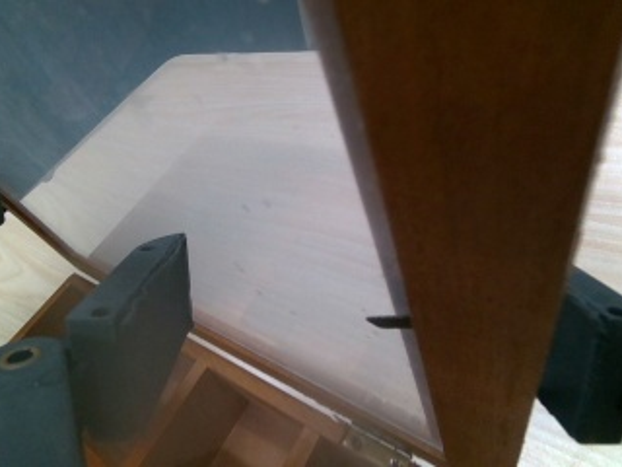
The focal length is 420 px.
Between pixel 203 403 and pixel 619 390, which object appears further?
pixel 203 403

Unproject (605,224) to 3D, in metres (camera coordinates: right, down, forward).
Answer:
(0.162, -0.005, 0.237)

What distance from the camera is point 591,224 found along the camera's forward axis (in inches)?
9.41

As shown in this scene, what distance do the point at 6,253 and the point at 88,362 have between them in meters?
0.418

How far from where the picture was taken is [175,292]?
94mm

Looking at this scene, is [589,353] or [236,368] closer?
[589,353]

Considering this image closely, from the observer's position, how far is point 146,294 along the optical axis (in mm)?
78

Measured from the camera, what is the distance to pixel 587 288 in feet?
0.271

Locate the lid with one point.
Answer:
(477,195)

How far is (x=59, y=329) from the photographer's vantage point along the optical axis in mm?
253

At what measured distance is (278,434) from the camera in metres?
0.216

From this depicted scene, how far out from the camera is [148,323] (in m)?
0.079

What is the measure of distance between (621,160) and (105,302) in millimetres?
297

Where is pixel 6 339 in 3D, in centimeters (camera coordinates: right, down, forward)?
(-24.0, 8.4, 32.1)

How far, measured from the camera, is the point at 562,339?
0.083 meters

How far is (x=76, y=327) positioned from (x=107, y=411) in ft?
0.051

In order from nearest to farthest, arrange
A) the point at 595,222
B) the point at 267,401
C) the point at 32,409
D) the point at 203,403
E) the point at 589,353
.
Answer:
the point at 32,409 → the point at 589,353 → the point at 267,401 → the point at 203,403 → the point at 595,222
